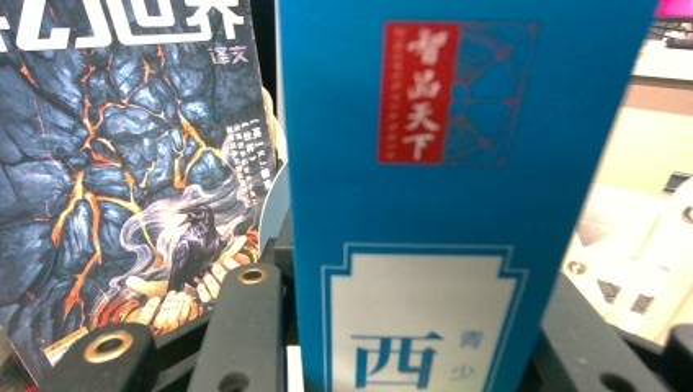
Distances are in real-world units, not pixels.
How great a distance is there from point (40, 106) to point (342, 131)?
19.8cm

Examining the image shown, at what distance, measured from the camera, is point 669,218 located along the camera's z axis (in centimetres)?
17.3

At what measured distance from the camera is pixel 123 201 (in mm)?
206

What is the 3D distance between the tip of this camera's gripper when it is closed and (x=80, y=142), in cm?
17.0

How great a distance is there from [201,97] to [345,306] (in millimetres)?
217

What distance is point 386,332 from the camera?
0.197 ft

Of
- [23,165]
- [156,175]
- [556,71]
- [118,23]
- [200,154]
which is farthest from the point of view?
[200,154]

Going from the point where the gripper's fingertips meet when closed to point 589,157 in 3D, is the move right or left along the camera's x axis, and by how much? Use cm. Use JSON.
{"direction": "right", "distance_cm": 2.2}

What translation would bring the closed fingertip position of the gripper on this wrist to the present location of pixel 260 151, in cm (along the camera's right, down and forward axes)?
(-7.5, -4.1, 16.4)

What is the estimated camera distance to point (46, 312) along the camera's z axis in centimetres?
18.5

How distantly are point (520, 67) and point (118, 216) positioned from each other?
226 mm

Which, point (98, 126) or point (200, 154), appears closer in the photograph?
point (98, 126)

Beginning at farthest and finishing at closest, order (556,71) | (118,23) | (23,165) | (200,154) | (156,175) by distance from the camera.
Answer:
1. (200,154)
2. (156,175)
3. (118,23)
4. (23,165)
5. (556,71)

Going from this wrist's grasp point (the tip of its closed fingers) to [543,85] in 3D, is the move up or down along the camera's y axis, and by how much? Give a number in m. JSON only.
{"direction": "up", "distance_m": 0.019}

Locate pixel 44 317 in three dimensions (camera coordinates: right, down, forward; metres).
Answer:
(-0.157, 0.064, 0.185)

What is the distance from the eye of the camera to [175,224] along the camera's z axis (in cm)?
23.3

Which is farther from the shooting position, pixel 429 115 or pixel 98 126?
pixel 98 126

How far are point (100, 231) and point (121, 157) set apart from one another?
43 millimetres

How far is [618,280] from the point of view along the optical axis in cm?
19.8

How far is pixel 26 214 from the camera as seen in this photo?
0.568 feet

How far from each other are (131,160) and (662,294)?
301 mm

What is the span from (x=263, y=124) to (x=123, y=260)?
0.133m

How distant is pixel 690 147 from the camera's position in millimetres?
1033

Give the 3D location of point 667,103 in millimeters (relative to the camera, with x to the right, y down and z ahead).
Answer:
(933, -267, 1022)

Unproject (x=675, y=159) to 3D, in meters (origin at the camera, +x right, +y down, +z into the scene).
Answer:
(0.991, -0.110, 1.059)

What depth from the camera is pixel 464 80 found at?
0.041 m

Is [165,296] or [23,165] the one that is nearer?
[23,165]
